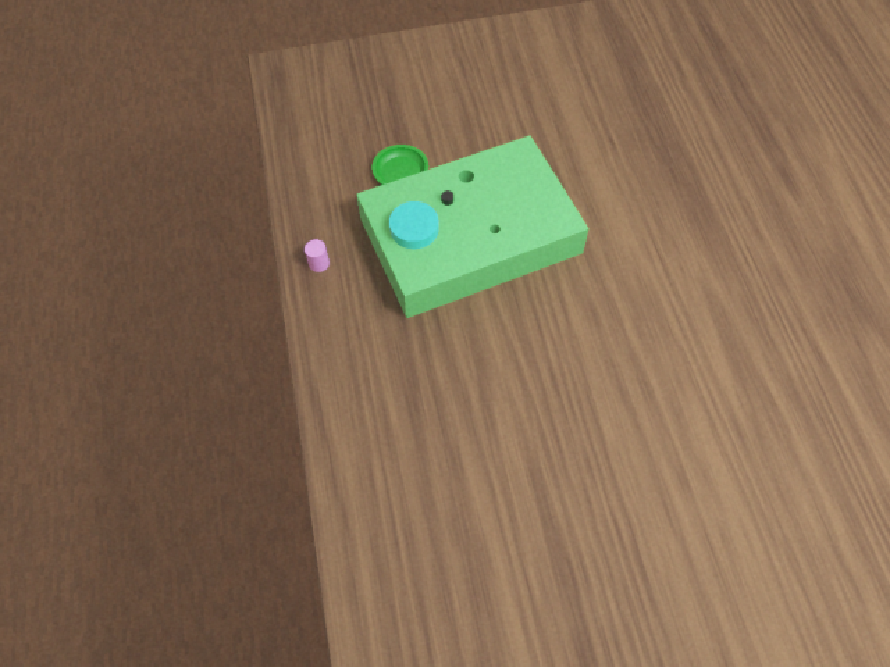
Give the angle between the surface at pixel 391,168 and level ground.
~1°
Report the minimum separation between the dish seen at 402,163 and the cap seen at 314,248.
~4.0 inches
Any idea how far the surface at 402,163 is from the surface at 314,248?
~6.0 inches
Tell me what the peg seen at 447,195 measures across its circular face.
~0.5 inches
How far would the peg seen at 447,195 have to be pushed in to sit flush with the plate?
~0.3 inches
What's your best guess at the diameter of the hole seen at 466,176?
~0.6 inches
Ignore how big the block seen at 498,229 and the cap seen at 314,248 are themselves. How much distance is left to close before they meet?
~1.9 inches
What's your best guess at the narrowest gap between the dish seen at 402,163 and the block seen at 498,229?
~0.4 inches
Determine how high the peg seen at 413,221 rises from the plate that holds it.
~0.5 inches
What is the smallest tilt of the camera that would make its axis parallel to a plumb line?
~29°
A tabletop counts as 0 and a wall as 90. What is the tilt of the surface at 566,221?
~0°
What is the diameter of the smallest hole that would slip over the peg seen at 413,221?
~1.9 inches
